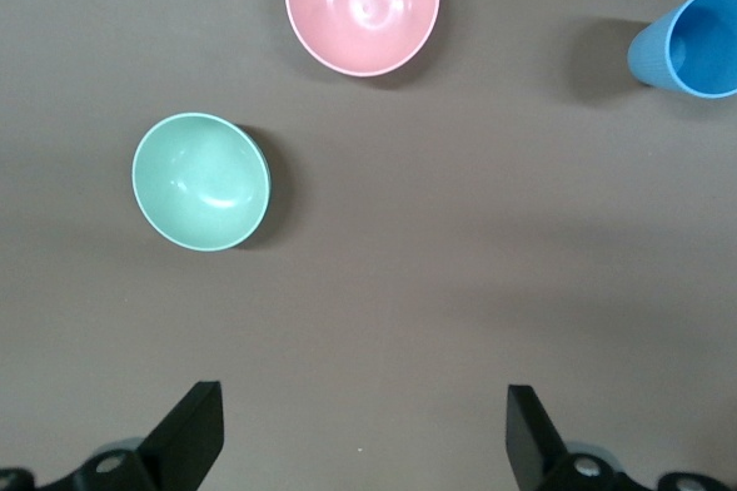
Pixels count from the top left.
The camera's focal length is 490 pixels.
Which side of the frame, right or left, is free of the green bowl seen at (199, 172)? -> Right.
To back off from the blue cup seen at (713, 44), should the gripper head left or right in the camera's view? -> Left.
